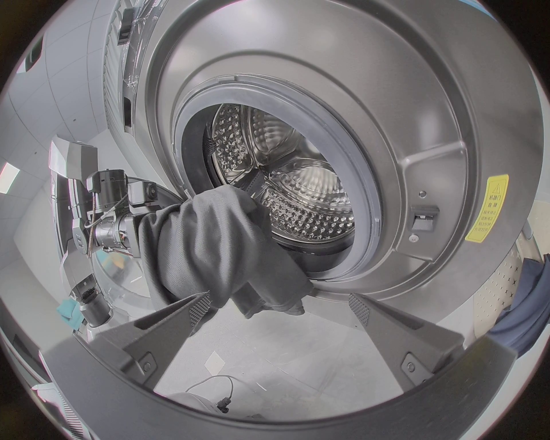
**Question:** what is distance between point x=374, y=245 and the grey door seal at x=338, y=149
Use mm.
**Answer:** around 91 mm

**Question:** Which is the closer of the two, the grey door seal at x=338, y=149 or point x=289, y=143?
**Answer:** the grey door seal at x=338, y=149

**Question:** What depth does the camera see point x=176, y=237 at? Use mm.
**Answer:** around 125 mm

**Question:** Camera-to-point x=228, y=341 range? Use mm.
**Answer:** around 491 mm

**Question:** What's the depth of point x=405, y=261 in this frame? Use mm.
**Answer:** around 112 mm

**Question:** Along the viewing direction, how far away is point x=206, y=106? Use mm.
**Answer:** around 108 mm

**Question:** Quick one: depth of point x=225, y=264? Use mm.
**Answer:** around 126 mm

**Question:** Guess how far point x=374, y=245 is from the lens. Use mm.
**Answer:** around 119 mm

